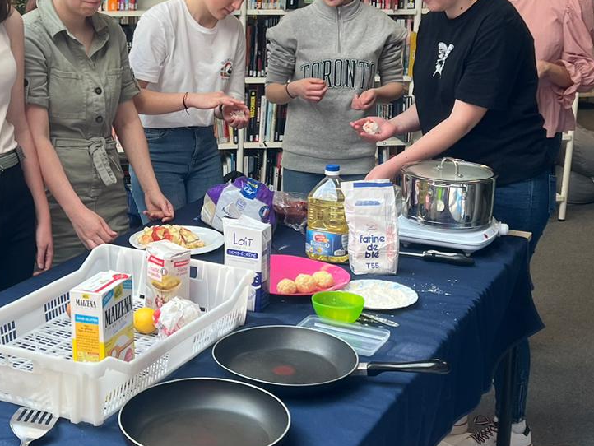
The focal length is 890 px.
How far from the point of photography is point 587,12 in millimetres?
3853

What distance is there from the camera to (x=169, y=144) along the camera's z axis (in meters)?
3.00

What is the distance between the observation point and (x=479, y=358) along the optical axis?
204 centimetres

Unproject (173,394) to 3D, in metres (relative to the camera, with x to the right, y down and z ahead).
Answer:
(-0.20, 0.27, 1.42)

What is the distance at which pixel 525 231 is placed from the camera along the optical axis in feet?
8.59

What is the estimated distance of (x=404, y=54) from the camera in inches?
128

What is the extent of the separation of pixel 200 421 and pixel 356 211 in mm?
794

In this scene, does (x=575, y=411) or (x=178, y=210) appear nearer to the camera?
(x=178, y=210)

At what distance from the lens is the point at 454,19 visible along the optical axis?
8.41 ft

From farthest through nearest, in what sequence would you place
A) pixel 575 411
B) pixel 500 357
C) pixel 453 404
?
pixel 575 411 > pixel 500 357 > pixel 453 404

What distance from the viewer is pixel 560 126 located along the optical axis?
3964 millimetres

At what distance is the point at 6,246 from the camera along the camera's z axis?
7.08 feet

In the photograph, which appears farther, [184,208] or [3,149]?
[184,208]

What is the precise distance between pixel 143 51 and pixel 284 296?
1.35 m

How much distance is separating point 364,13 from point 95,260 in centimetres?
163

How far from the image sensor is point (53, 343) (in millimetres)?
1596

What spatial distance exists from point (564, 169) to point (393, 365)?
4296 millimetres

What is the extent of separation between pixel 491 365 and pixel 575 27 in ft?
6.87

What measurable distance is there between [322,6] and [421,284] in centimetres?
142

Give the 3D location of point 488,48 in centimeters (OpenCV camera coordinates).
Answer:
(50, -47, 245)

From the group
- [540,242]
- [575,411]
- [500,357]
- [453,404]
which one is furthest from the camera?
[540,242]

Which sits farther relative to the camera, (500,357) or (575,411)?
(575,411)

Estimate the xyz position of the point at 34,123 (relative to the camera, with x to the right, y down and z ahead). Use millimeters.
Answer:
(-685, -262, 2265)
